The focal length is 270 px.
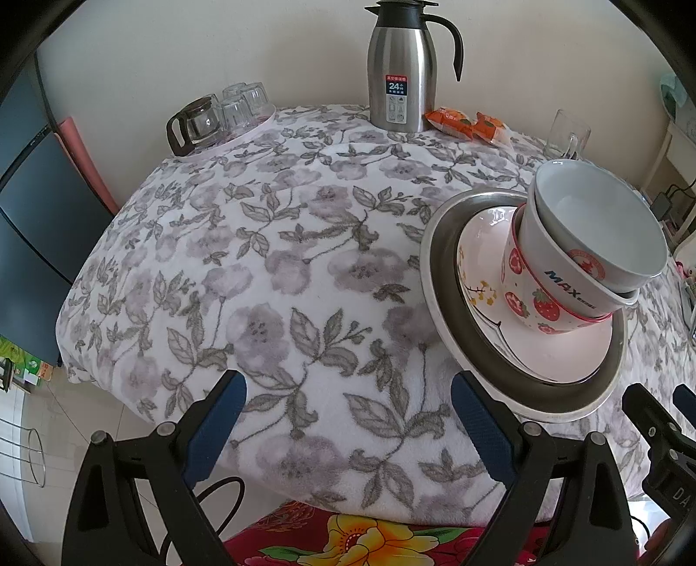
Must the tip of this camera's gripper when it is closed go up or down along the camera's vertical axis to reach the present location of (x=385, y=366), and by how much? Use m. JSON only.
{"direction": "down", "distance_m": 0.022}

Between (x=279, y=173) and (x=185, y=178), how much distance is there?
0.217 meters

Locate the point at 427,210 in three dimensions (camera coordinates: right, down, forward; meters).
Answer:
(0.099, -0.110, 0.305)

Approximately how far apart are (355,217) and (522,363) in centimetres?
23.8

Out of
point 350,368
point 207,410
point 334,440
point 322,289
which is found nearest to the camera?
point 207,410

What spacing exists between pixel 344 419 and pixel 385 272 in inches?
5.75

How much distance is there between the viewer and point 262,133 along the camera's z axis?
0.463m

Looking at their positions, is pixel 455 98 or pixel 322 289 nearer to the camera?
pixel 322 289

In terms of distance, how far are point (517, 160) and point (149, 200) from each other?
702mm

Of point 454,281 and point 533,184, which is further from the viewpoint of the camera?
point 454,281

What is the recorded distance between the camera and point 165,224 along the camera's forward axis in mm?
348

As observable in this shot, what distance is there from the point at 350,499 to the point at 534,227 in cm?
23.0

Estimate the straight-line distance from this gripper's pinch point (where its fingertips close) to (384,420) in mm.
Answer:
97

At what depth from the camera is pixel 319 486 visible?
17.5 cm

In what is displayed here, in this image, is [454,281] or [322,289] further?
[322,289]

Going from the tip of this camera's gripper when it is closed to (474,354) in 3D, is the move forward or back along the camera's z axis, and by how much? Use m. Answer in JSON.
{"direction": "forward", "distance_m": 0.028}

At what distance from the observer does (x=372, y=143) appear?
39.7 cm

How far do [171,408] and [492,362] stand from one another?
28.8 cm

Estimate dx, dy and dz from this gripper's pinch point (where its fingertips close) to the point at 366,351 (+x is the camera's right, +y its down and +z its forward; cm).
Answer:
(1.7, 1.0, 9.9)

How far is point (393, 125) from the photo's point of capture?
0.407m

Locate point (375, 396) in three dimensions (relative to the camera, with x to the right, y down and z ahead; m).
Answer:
(0.023, 0.080, 0.209)

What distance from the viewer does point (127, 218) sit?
0.385 metres

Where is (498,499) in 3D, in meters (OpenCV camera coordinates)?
(0.126, 0.167, 0.149)

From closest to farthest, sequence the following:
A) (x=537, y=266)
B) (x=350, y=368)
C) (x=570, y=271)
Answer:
(x=570, y=271) < (x=537, y=266) < (x=350, y=368)

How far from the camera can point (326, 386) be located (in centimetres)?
21.7

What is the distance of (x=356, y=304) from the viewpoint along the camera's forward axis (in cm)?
25.2

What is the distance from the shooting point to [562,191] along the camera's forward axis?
13.8 centimetres
